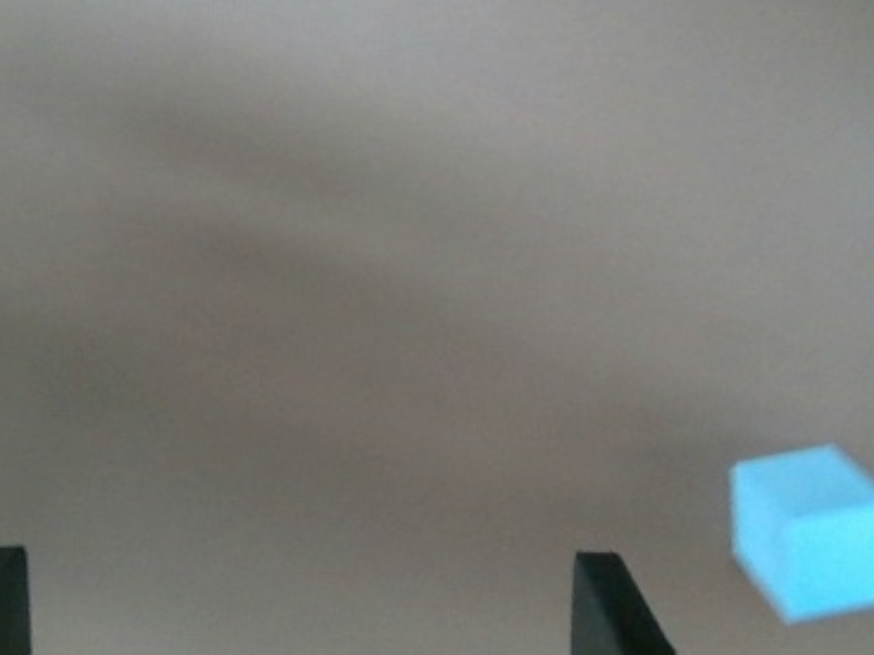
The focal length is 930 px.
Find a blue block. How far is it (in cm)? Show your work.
Pixel: (813, 520)
Edges: (809, 449), (819, 616)
Size in pixels = √((819 − 809)² + (616 − 449)²) = 167 px
Physical size ≈ 8.9 cm
Distance = focal length × physical size / size in pixels = 930 × 8.9 / 167 = 49.6 cm
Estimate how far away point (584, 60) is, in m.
0.462
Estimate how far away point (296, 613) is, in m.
0.532
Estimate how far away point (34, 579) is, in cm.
51.0
